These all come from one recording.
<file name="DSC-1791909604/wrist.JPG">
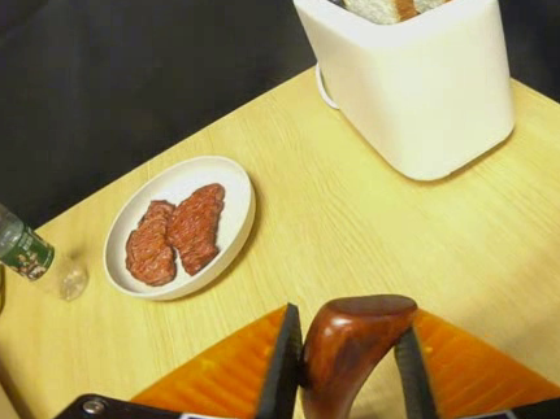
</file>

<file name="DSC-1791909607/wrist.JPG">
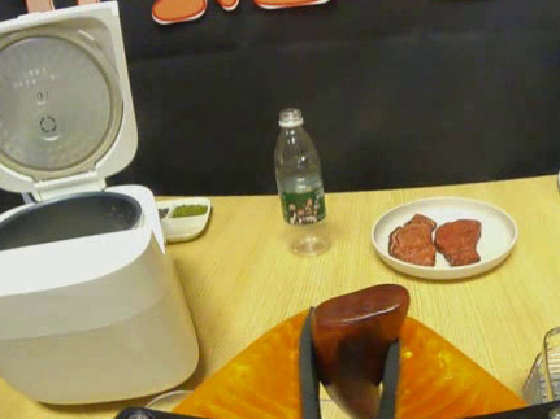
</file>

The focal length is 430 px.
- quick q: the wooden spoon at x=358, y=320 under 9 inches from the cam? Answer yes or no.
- yes
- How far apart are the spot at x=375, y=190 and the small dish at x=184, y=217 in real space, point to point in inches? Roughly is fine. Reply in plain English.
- Straight-line distance, the spot at x=375, y=190 to the small dish at x=184, y=217: 15 inches.
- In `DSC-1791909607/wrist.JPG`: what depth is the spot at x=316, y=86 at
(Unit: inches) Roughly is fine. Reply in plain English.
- The spot at x=316, y=86 appears at a camera distance of 29 inches.
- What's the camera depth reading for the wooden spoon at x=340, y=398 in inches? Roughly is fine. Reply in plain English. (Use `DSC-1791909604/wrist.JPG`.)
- The wooden spoon at x=340, y=398 sits 5 inches from the camera.
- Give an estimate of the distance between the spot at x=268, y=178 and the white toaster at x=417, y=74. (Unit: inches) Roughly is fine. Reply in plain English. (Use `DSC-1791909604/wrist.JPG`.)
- The distance of the spot at x=268, y=178 from the white toaster at x=417, y=74 is about 9 inches.
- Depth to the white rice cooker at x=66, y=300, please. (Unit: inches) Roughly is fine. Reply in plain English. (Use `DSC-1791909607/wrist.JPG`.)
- The range from the camera to the white rice cooker at x=66, y=300 is 10 inches.
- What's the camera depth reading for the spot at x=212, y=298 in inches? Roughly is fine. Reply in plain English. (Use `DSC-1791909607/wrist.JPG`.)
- The spot at x=212, y=298 is at a depth of 20 inches.
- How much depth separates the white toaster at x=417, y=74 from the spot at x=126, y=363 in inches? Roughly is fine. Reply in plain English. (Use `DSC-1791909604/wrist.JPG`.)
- The difference in camera distance, the spot at x=126, y=363 minus the white toaster at x=417, y=74, is 5 inches.
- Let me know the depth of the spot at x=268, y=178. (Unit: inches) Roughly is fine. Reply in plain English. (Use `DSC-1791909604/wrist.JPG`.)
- The distance from the camera to the spot at x=268, y=178 is 18 inches.
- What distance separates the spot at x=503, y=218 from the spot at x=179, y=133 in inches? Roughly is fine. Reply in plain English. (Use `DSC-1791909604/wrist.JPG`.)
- The real-world distance between the spot at x=503, y=218 and the spot at x=179, y=133 is approximately 20 inches.
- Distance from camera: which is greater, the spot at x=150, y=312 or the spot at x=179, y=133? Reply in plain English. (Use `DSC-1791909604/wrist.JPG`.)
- Comparing the spot at x=179, y=133 and the spot at x=150, y=312, the more distant object is the spot at x=179, y=133.
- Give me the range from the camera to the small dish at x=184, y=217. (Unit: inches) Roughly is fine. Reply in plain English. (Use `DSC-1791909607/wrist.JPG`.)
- From where the picture was taken, the small dish at x=184, y=217 is about 29 inches away.
